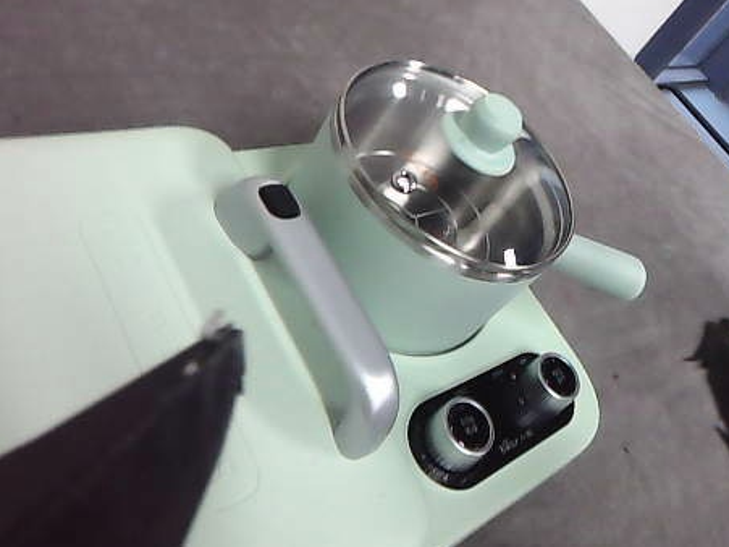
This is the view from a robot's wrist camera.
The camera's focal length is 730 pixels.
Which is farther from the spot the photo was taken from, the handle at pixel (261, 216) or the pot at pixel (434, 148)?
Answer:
the pot
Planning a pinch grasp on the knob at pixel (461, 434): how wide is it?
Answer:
1.4 inches
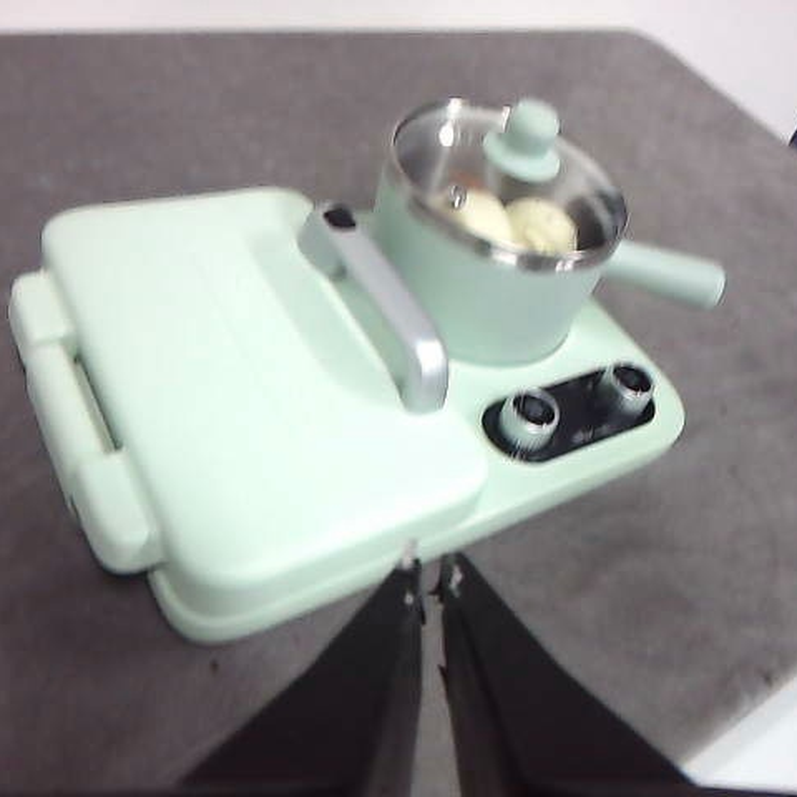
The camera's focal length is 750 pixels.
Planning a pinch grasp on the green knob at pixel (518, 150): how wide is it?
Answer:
1.7 inches
